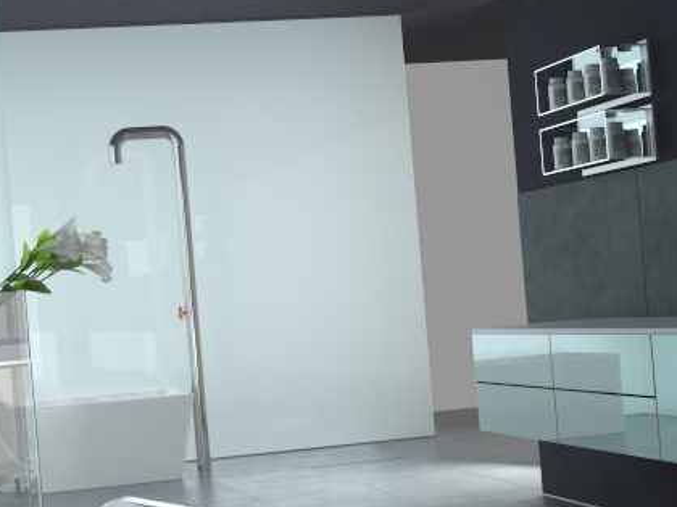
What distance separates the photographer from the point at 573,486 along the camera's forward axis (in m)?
8.58

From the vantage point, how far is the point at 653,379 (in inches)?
243

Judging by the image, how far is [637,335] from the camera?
6.27 metres

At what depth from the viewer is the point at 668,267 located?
24.3 feet

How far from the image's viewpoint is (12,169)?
11830 mm

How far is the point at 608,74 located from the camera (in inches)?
292

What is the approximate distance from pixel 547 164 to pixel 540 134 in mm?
172

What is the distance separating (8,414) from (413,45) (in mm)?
8474

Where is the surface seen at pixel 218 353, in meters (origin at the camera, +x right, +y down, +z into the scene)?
(-1.04, 0.86, 12.29)

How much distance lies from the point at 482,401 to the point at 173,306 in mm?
4863

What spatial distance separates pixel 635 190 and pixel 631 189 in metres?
0.05

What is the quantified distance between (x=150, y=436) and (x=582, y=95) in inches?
184

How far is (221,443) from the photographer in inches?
483

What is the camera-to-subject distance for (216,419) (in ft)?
40.2

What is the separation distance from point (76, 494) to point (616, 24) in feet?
17.2

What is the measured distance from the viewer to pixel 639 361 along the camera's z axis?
627 centimetres

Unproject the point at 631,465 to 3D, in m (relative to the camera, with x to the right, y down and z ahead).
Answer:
(1.57, 1.15, 7.92)

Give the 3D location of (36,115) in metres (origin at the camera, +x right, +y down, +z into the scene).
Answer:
(-2.55, -1.17, 11.92)
